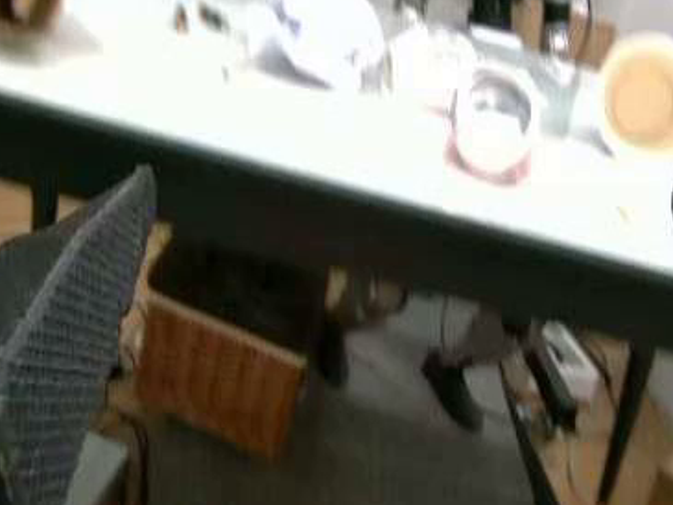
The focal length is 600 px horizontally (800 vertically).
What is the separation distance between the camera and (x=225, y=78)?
42.7cm

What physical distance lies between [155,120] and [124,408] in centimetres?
113.1

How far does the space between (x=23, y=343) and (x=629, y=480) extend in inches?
70.25

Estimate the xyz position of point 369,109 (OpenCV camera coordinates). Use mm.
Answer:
(26, -82, 449)

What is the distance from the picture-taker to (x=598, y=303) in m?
0.341

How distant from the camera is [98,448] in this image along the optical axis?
1199 mm

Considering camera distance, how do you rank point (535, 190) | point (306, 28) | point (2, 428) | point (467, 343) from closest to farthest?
point (2, 428), point (535, 190), point (306, 28), point (467, 343)

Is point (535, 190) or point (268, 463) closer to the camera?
point (535, 190)

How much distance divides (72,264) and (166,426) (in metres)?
1.175

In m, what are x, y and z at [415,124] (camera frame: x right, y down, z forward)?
(0.061, -0.073, 0.447)

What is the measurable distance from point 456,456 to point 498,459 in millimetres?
102

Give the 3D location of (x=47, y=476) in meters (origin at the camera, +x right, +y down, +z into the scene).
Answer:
(-0.039, 0.022, 0.083)

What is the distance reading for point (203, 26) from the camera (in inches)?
21.45

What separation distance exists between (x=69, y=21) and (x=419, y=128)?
27.1cm

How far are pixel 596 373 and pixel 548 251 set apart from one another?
169.6 centimetres

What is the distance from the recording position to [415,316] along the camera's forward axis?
1735 millimetres

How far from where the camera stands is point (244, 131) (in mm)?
345

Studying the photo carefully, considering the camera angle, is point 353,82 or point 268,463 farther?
point 268,463

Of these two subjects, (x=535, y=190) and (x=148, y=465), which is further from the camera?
(x=148, y=465)

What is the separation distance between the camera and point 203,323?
1102mm

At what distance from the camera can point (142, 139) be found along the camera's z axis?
31.6 centimetres

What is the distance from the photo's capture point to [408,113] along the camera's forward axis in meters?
0.463

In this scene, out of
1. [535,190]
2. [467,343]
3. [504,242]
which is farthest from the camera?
[467,343]
